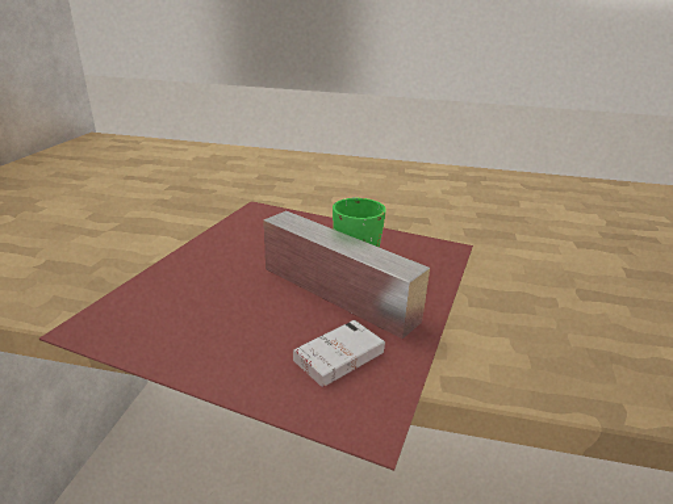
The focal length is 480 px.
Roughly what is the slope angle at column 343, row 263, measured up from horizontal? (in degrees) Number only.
89
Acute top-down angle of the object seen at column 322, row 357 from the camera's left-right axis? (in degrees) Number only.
40
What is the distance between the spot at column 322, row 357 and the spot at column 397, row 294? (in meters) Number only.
0.074
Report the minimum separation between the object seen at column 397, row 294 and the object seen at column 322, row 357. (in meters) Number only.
0.017
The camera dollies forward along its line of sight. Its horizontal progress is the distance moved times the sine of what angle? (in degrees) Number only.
62
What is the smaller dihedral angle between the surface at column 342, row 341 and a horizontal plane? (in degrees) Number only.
0
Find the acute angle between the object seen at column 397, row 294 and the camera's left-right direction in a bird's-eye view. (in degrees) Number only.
40
